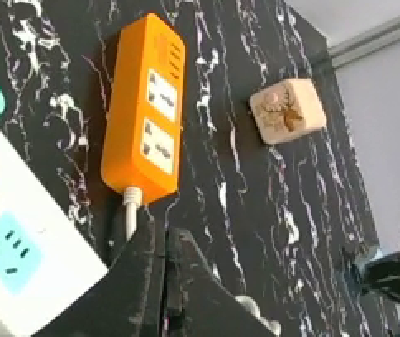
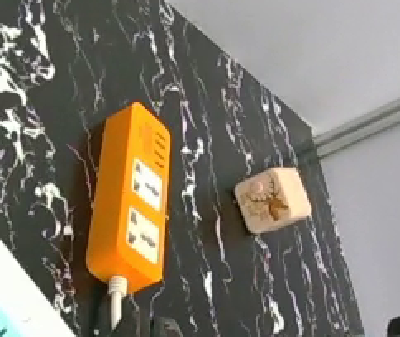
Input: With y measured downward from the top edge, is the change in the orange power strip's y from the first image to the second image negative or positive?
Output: positive
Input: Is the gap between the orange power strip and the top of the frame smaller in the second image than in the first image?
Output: no
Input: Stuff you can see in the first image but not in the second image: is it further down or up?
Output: down
